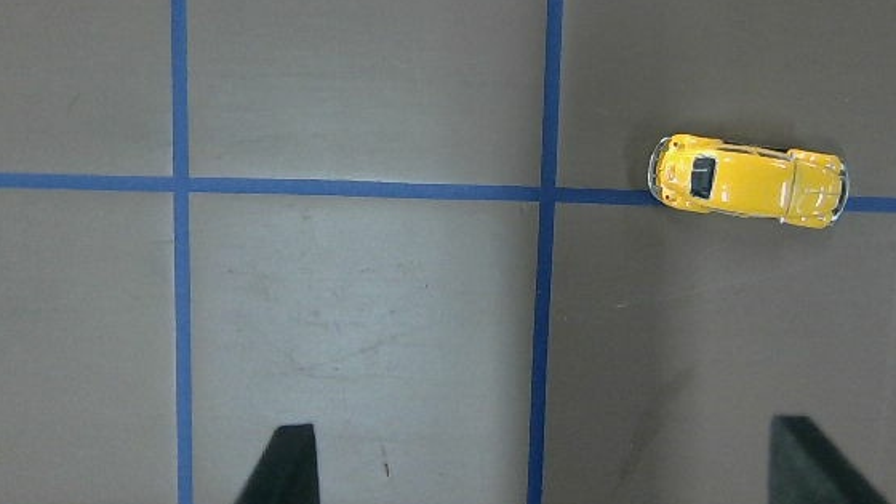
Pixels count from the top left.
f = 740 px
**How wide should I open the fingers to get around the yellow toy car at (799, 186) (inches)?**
1.7 in

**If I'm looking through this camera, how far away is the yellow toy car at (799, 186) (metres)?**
0.446 m

